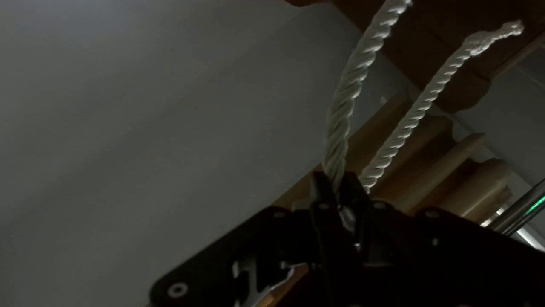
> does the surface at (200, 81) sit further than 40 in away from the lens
yes
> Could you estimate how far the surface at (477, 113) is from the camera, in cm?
122.3 cm
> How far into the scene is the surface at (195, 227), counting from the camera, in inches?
49.3 in
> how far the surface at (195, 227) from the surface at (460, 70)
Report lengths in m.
1.104 m
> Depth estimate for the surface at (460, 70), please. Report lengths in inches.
40.1 in
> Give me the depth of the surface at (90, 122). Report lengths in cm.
127.1 cm
